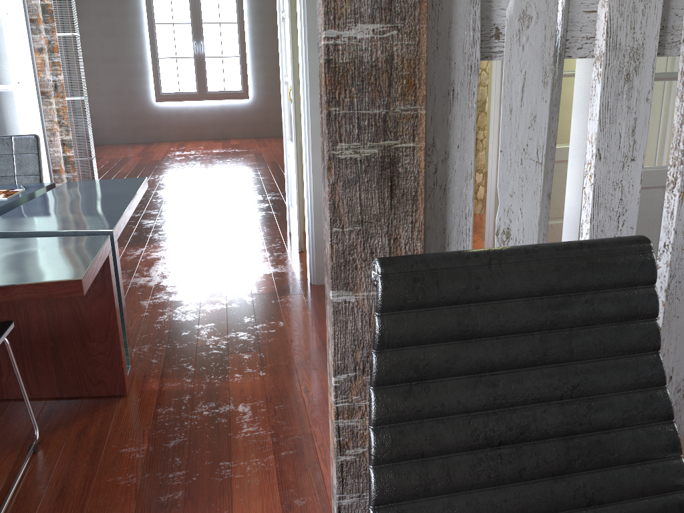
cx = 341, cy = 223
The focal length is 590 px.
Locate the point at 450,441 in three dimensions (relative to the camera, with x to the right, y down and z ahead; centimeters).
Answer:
(15, 30, 81)

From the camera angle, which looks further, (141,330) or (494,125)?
(494,125)

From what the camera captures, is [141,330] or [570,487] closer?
[570,487]

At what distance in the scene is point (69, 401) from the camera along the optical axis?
236cm

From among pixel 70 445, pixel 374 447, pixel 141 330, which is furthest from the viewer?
pixel 141 330

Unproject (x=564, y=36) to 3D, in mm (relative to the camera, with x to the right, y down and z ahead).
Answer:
(418, -351, 1111)

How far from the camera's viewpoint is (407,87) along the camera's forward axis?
1019mm

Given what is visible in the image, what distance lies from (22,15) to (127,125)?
6.71m

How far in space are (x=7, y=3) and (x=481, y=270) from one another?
3.91m

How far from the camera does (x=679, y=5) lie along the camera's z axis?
1144mm

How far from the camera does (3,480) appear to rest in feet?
6.26

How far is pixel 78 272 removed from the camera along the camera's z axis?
186 centimetres

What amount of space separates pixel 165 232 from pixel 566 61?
404cm

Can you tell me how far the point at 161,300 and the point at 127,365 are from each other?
881 millimetres

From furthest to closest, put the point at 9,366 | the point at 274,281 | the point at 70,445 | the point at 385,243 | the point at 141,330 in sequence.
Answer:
the point at 274,281
the point at 141,330
the point at 9,366
the point at 70,445
the point at 385,243

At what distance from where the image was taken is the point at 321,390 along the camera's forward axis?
7.85ft

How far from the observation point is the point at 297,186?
4.01m

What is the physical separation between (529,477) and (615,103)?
725 millimetres

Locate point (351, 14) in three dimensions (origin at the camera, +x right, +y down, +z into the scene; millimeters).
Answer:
(16, -343, 969)

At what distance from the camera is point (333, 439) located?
1190 mm

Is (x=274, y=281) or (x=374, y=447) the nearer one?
(x=374, y=447)

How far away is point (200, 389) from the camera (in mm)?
2418

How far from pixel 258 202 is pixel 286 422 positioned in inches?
143
